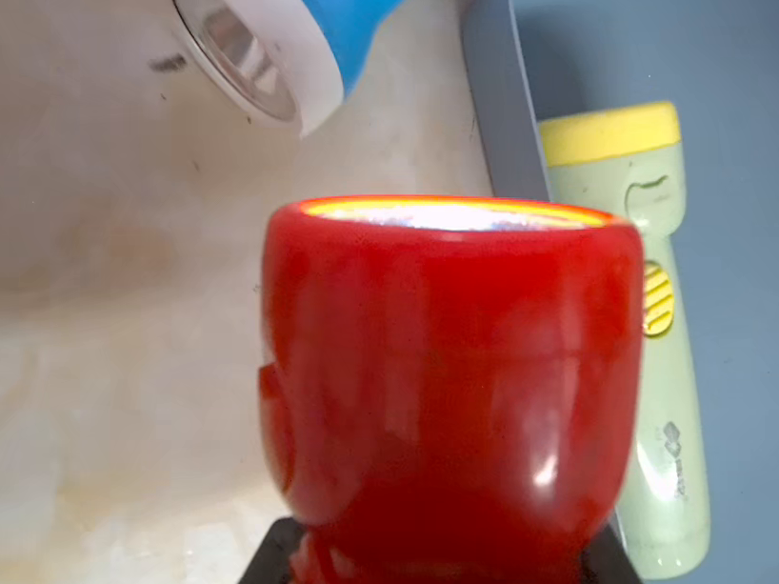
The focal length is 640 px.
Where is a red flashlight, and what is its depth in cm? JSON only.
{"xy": [449, 316], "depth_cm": 6.3}
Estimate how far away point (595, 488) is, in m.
0.070
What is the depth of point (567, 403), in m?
0.066
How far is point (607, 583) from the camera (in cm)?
7.9
